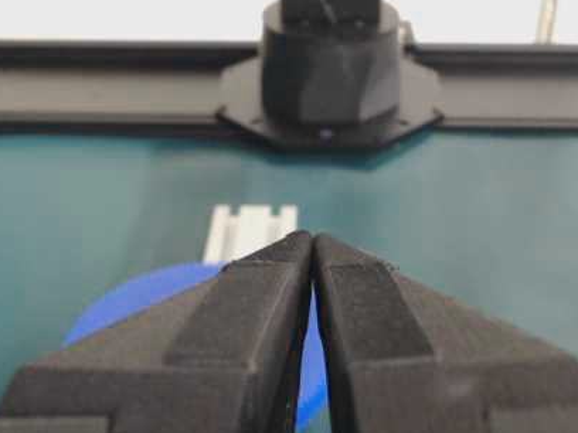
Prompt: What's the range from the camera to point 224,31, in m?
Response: 1.167

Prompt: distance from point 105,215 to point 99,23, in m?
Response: 0.488

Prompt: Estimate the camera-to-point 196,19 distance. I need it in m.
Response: 1.163

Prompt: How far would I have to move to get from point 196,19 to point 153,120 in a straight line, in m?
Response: 0.332

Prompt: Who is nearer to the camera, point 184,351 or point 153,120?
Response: point 184,351

